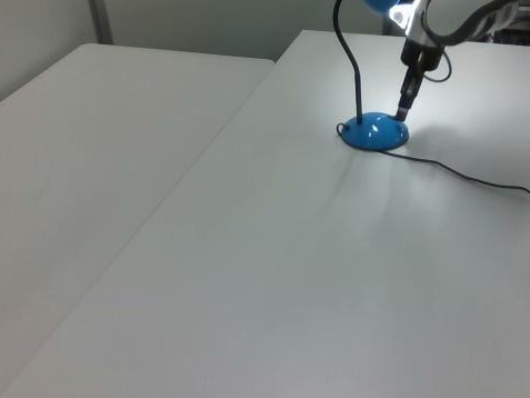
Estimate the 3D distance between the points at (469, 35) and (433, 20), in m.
0.061
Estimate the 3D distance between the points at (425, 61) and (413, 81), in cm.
4.4
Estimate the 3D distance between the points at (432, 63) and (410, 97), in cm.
7.2
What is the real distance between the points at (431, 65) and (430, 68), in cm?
0.7
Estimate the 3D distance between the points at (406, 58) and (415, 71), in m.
0.030
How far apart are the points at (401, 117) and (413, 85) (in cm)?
9.5
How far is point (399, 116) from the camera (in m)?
1.365
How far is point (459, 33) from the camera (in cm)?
108.4
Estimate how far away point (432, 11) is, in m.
1.091
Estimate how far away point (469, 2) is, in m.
1.051
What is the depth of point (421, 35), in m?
1.226
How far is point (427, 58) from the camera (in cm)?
125.5
